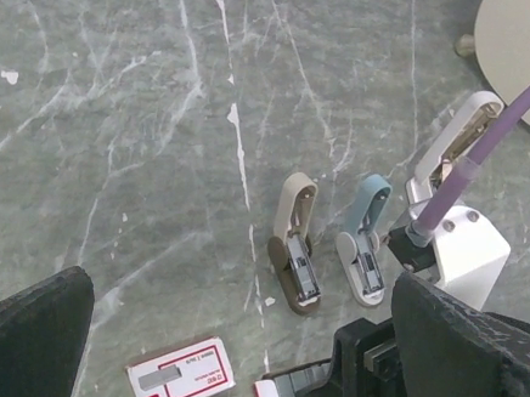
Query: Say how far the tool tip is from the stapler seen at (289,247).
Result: 10.5 inches
